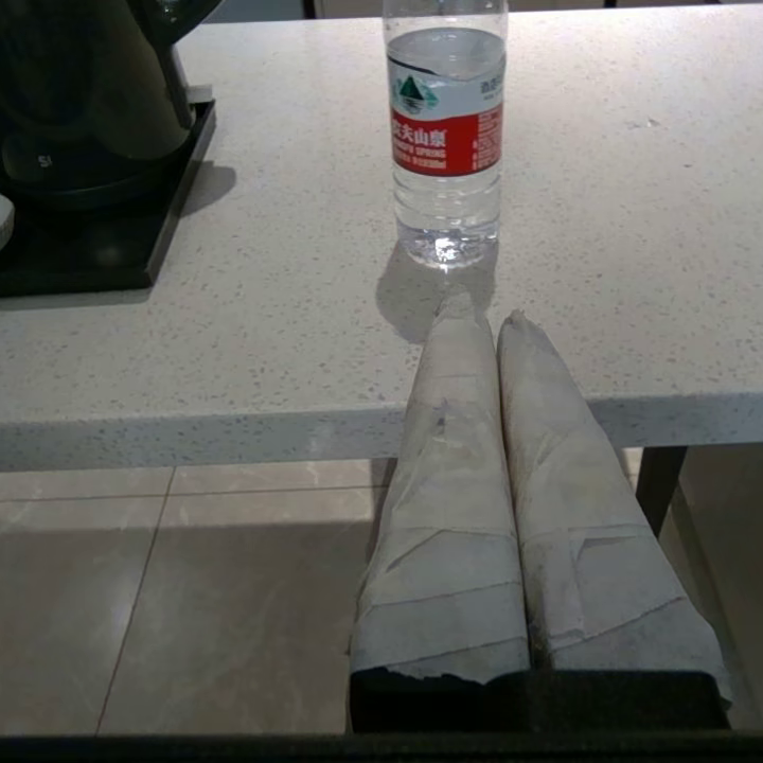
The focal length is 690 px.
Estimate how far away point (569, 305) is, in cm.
35.3
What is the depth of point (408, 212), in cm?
37.6
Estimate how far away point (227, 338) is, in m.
0.343
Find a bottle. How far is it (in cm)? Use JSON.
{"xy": [444, 33], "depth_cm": 31.1}
